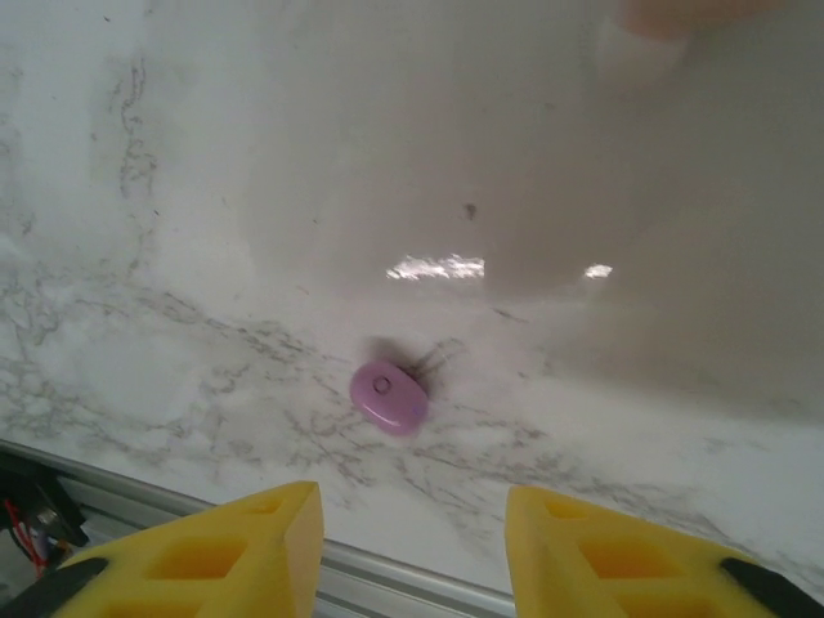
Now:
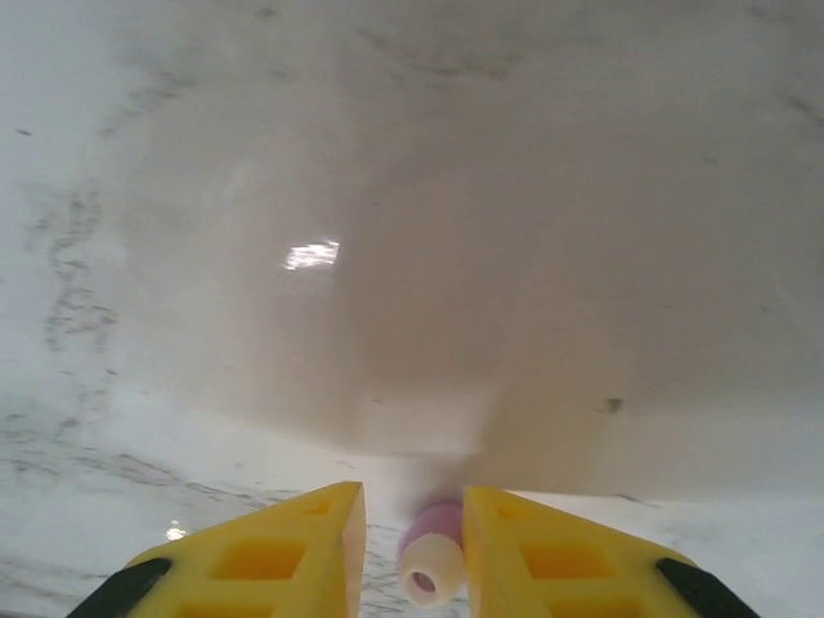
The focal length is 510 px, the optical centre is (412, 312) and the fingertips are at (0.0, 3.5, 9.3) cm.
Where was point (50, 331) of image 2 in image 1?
[122, 179]
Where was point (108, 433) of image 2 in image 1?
[156, 271]
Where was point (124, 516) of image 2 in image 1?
[168, 358]
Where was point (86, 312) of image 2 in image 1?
[141, 159]
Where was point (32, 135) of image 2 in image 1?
[110, 21]
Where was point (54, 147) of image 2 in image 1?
[122, 28]
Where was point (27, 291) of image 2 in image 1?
[109, 146]
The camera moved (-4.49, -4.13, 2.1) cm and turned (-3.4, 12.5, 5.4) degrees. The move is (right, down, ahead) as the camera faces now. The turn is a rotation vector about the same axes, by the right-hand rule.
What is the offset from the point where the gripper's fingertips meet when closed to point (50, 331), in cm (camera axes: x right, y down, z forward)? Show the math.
Same point in image 1: (122, 179)
Lens distortion: small
Corrected for the turn = (122, 179) rotated by (3.4, -12.5, -5.4) degrees = (-73, 159)
Disparity in y = 159 − 331 = -172 px
Pixels from centre = 159 − 312 = -153 px
Depth = (focal length × move down − pixels from centre × move ahead) ÷ disparity = (510 × (-4.13) − (-153) × 2.1) ÷ (-172) = (-2106.3 − (-321.3)) ÷ (-172) = -1785 ÷ (-172) = 10.4 cm
Right of the camera = (x − centre x) × depth ÷ focal length = (50 − 412) × 10.4 ÷ 510 = -7.4 cm
Down from the camera = (y − centre y) × depth ÷ focal length = (331 − 312) × 10.4 ÷ 510 = 0.4 cm
Offset = (right, down, depth) − fingertips = (-7.4, 0.4, 10.4) − (0.0, 3.5, 9.3) = (-7.4, -3.1, 1.1) cm
Is that point where the fingertips would close? no
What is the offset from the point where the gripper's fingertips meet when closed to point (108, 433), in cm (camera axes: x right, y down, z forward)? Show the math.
Same point in image 1: (156, 271)
Lens distortion: small
Corrected for the turn = (156, 271) rotated by (3.4, -12.5, -5.4) degrees = (-10, 266)
Disparity in y = 266 − 433 = -167 px
Pixels from centre = 266 − 312 = -46 px
Depth = (focal length × move down − pixels from centre × move ahead) ÷ disparity = (510 × (-4.13) − (-46) × 2.1) ÷ (-167) = (-2106.3 − (-96.6)) ÷ (-167) = -2009.7 ÷ (-167) = 12.0 cm
Right of the camera = (x − centre x) × depth ÷ focal length = (108 − 412) × 12.0 ÷ 510 = -7.2 cm
Down from the camera = (y − centre y) × depth ÷ focal length = (433 − 312) × 12.0 ÷ 510 = 2.8 cm
Offset = (right, down, depth) − fingertips = (-7.2, 2.8, 12.0) − (0.0, 3.5, 9.3) = (-7.2, -0.7, 2.7) cm
Is that point where the fingertips would close? no
